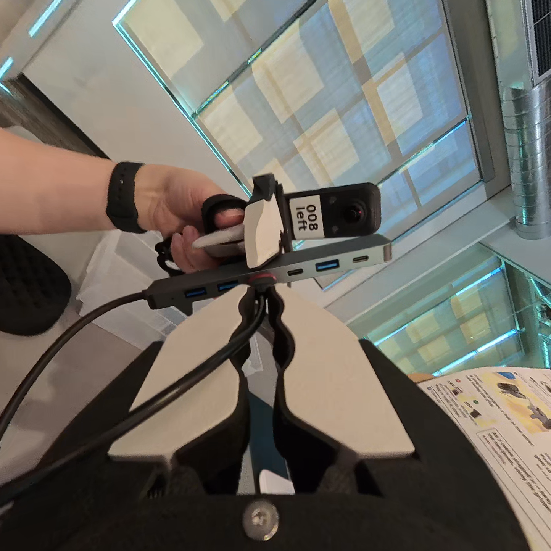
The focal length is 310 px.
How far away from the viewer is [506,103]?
2.442 m

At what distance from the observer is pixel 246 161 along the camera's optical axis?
2.864 meters

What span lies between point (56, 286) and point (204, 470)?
15.60 inches

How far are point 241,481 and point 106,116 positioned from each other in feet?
9.153

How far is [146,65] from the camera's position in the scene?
7.706 ft

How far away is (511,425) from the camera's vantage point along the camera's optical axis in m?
0.427

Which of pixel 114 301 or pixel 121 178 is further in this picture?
pixel 121 178

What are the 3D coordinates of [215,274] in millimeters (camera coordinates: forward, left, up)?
(167, 33, -1)

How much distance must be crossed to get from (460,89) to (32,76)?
11.176 feet

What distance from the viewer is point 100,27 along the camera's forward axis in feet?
7.208

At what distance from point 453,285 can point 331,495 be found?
4777 mm

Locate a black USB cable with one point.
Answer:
[168, 398]

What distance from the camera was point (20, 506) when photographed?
0.164 feet

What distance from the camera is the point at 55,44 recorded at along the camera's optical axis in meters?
2.182

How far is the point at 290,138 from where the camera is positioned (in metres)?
2.856

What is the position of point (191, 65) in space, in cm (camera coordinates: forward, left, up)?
(244.0, 63.1, 153.1)

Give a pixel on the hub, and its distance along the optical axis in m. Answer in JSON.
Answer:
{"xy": [331, 263], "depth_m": 0.168}

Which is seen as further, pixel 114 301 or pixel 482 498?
pixel 114 301

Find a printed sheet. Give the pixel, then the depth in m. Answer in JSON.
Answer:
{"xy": [533, 474], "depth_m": 0.372}

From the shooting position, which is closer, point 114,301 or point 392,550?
point 392,550
